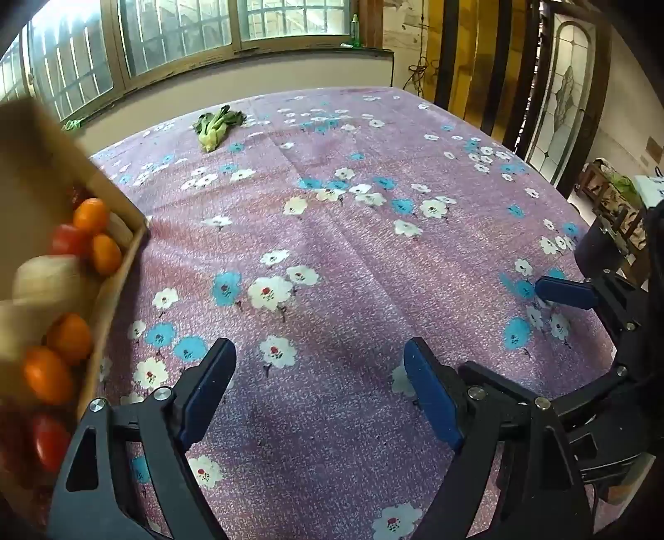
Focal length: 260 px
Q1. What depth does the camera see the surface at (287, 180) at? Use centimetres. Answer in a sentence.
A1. In this image, the depth of the surface at (287, 180) is roughly 26.0 cm.

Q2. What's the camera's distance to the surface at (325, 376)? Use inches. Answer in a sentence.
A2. The surface at (325, 376) appears at a camera distance of 5.2 in.

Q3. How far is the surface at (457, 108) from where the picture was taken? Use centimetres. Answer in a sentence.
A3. Seen from the camera, the surface at (457, 108) lies at a depth of 98.7 cm.

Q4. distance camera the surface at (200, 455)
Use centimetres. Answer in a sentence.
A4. The camera sees the surface at (200, 455) at a depth of 9.6 cm.

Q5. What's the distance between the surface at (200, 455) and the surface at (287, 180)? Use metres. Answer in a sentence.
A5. The actual distance between the surface at (200, 455) and the surface at (287, 180) is close to 0.254 m.

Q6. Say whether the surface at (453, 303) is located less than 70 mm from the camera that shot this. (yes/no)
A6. No

